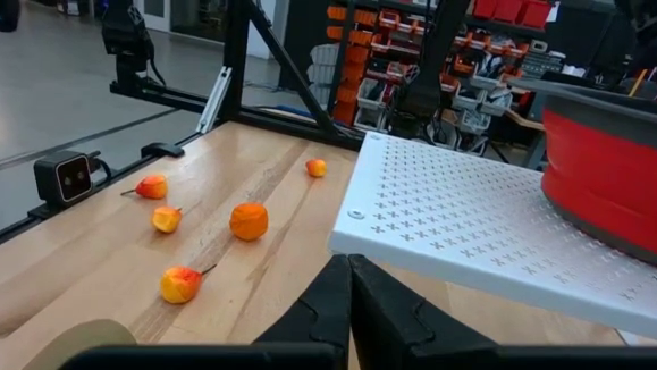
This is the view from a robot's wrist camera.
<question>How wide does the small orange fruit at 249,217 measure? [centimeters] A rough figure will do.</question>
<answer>4 cm</answer>
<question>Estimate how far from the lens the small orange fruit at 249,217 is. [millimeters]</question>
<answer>392 mm</answer>
